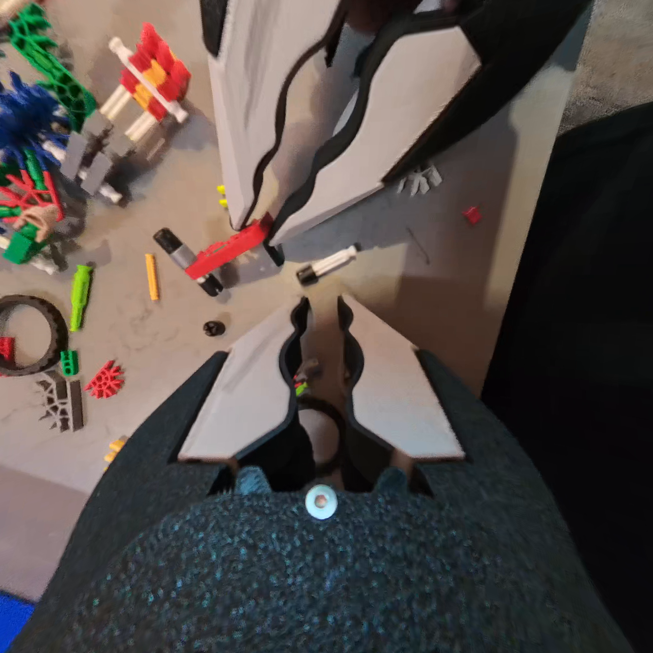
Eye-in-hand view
Prompt: Find the distance between the point at (189, 290) and the camera. In millimetres, please.
Response: around 156 millimeters

Prompt: For my depth test, please say which of the point at (26, 225) and the point at (132, 5) is the farther object.
Response: the point at (132, 5)

Prompt: How much farther into the scene does the point at (498, 192) lie than the point at (356, 23)? In millimetres, please.
Response: around 45 millimeters

Prompt: Would the point at (561, 491) be farther from the viewpoint than the point at (276, 487)? (Y/N)
Response: N

